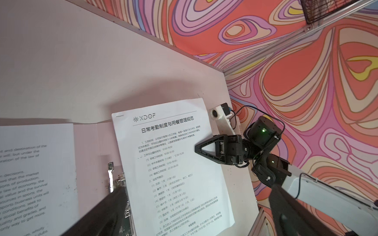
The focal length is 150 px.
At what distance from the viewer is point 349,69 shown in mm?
534

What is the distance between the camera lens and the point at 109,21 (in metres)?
0.360

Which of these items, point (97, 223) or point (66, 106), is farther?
point (66, 106)

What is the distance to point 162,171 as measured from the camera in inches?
12.10

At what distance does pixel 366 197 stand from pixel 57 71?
0.989m

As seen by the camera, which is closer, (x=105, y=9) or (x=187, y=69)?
(x=105, y=9)

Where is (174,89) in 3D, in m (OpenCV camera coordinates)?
(-0.045, -0.088, 0.474)

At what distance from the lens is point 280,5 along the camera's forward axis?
48.5cm

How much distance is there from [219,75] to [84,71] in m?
0.612

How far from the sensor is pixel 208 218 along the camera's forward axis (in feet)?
1.099

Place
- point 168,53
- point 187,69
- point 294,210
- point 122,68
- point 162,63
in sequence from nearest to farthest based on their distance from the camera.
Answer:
point 294,210
point 122,68
point 162,63
point 168,53
point 187,69

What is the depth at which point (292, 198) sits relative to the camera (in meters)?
0.080

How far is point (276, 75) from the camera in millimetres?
701

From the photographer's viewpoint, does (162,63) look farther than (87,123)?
Yes

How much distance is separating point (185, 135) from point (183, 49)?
0.397 m

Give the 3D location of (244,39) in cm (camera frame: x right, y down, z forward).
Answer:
(25.2, -32.9, 62.7)

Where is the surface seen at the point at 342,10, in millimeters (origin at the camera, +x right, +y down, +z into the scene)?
(607, -400, 530)

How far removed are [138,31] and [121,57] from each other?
0.128m

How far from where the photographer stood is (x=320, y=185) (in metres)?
0.326

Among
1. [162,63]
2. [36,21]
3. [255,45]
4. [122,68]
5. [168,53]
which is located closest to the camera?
[36,21]

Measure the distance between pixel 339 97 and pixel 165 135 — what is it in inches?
27.90

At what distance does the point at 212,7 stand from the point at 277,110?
537mm

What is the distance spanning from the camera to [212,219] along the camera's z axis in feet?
1.114
